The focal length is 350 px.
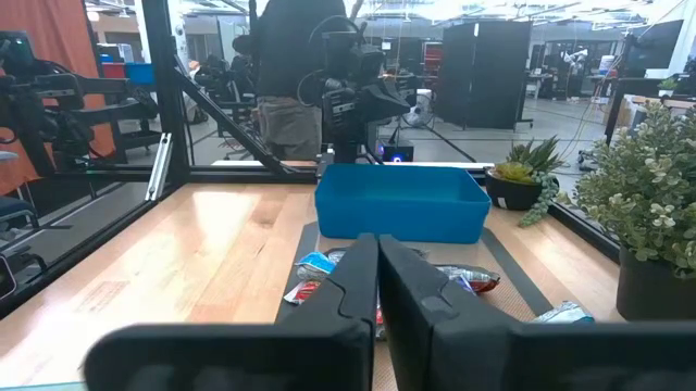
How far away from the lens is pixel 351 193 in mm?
680

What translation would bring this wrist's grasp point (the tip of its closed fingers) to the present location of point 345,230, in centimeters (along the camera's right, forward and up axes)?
(-1.4, 41.2, -3.7)

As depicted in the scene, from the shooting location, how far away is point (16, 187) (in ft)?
6.734

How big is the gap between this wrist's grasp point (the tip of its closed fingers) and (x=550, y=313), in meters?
0.302

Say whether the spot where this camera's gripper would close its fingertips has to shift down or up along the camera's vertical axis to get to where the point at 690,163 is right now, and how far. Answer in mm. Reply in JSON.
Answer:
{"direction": "up", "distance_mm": 43}

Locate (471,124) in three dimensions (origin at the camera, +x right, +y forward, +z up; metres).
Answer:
(1.813, 5.115, 1.010)

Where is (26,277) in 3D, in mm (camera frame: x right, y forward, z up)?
(-383, 413, -101)

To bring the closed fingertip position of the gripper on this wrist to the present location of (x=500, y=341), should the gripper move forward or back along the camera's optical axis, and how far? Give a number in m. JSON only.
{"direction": "back", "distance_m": 0.068}

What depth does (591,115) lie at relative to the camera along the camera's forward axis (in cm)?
446.5

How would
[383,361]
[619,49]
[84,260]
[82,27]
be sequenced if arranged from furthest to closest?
1. [619,49]
2. [82,27]
3. [84,260]
4. [383,361]

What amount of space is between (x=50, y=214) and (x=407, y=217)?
3082 millimetres

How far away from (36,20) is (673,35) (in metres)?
5.411

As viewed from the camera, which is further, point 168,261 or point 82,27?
point 82,27

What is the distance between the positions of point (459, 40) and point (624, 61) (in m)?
1.922

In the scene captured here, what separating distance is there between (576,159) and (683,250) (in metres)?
4.824

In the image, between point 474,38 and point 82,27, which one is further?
point 474,38

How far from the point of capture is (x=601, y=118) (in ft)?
14.336

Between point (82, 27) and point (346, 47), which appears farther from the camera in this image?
point (82, 27)

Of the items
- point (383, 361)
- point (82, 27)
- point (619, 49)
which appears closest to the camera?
point (383, 361)

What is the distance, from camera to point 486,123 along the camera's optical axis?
504.7 centimetres

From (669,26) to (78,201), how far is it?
583.1 centimetres

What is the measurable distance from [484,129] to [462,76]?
0.856m

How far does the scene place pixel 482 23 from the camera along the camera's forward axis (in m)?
4.668

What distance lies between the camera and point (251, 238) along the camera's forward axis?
525mm

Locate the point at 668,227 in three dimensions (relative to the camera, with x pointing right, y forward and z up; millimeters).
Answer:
(252, 272, -27)

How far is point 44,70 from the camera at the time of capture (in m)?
0.602

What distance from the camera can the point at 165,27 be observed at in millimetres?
653
